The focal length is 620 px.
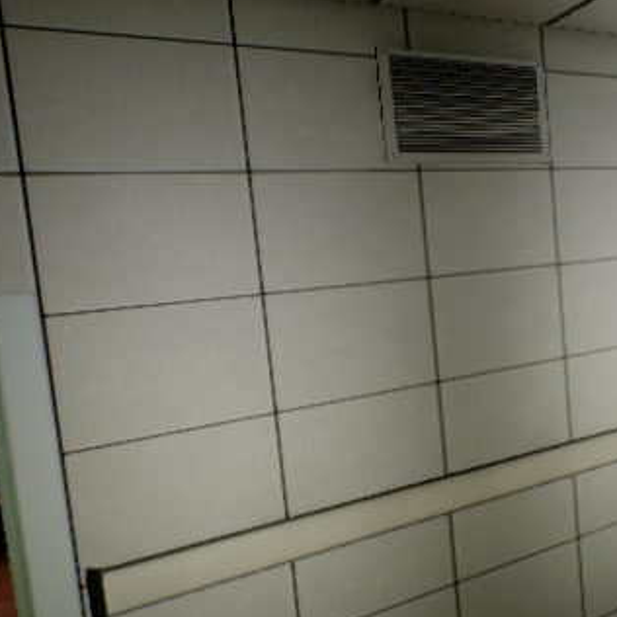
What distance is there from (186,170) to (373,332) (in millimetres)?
1033

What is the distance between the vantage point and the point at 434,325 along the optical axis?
2.88 metres

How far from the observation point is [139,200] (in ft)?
7.72

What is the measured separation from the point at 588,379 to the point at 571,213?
887 mm

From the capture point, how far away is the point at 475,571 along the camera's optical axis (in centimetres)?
295

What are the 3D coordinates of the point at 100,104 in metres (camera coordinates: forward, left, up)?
(2.31, 0.74, 0.72)

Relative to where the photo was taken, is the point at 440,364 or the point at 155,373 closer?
the point at 155,373

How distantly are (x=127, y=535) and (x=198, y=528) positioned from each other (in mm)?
263

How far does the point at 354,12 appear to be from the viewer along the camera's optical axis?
2747mm

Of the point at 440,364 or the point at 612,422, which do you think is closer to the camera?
the point at 440,364

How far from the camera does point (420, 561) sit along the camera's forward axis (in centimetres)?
282

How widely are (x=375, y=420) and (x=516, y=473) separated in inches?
32.7

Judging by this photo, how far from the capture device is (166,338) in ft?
7.80

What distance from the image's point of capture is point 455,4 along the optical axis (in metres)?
2.83

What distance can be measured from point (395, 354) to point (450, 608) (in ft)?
4.13

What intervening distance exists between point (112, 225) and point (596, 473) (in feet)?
9.05

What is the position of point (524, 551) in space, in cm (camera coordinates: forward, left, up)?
(308, -110, -124)

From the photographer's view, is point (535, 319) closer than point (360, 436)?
No

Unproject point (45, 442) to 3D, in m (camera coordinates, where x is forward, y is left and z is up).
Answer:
(2.17, 0.91, -0.47)

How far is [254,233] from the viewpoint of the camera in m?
2.53

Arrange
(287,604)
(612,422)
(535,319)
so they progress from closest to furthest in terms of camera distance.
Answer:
(287,604) < (535,319) < (612,422)

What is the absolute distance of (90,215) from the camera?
7.49 ft

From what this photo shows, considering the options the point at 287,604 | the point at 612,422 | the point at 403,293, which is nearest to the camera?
the point at 287,604
